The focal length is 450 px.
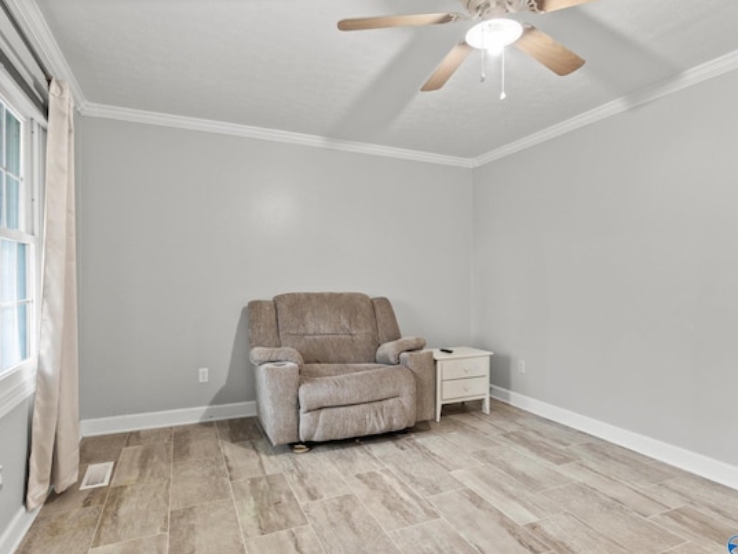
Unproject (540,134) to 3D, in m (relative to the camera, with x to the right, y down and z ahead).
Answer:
(1.47, -1.22, 3.85)

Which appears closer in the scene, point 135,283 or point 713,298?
point 713,298

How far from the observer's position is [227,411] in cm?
378

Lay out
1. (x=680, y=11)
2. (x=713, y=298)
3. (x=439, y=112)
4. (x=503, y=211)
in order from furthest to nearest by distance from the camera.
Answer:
1. (x=503, y=211)
2. (x=439, y=112)
3. (x=713, y=298)
4. (x=680, y=11)

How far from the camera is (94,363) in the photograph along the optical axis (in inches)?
135

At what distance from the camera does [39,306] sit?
255 centimetres

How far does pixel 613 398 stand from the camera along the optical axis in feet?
10.7

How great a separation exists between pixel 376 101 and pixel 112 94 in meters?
1.84

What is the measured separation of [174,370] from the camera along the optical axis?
3632 millimetres

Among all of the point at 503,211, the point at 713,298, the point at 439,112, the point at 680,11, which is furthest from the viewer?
the point at 503,211

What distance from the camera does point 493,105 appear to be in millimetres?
3289

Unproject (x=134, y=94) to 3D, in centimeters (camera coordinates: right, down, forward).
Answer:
(-163, -127, 313)

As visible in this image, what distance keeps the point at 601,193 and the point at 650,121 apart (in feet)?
1.88

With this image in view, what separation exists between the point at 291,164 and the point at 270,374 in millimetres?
1925

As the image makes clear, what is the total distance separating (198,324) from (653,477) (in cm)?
334

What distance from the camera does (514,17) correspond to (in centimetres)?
219

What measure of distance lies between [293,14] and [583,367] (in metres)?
3.13

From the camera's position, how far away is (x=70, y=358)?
98.8 inches

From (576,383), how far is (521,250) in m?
1.25

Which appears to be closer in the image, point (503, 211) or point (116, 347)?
point (116, 347)

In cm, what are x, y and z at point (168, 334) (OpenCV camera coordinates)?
(-160, 45, 362)

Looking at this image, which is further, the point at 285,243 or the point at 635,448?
the point at 285,243

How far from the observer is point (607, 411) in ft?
10.9
